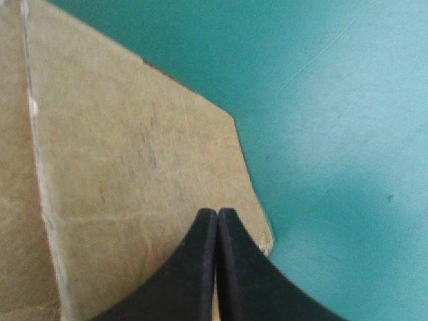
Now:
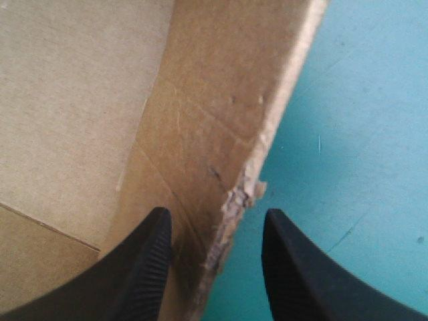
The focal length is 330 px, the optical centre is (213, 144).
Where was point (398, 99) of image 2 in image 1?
[369, 77]
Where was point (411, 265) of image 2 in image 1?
[385, 222]
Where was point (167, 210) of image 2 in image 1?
on the gripper
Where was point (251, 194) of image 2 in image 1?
moved
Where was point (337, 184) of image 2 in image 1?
[320, 148]
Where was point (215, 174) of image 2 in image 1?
moved
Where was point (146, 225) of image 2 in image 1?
on the gripper
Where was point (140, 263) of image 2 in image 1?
on the gripper
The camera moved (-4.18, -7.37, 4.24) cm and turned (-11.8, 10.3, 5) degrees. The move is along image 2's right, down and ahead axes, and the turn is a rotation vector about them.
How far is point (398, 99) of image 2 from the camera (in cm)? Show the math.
In image 1: (369, 77)
Lens distortion: small
Without the rotation = (369, 77) rotated by (11.8, -10.3, -5) degrees = (300, -2)
Shift in y = -2 − 99 = -101 px
Pixels from centre = -2 − 144 = -146 px
Depth = (focal length × move down − pixels from centre × move ahead) / shift = (330 × (-7.37) − (-146) × 4.24) / (-101) = (-2432.1 − (-619.04)) / (-101) = -1813.06 / (-101) = 18.0 cm
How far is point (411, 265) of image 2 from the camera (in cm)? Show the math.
In image 1: (385, 222)
Lens distortion: small
Without the rotation = (385, 222) rotated by (11.8, -10.3, -5) degrees = (315, 138)
Shift in y = 138 − 265 = -127 px
Pixels from centre = 138 − 144 = -6 px
Depth = (focal length × move down − pixels from centre × move ahead) / shift = (330 × (-7.37) − (-6) × 4.24) / (-127) = (-2432.1 − (-25.44)) / (-127) = -2406.66 / (-127) = 19.0 cm
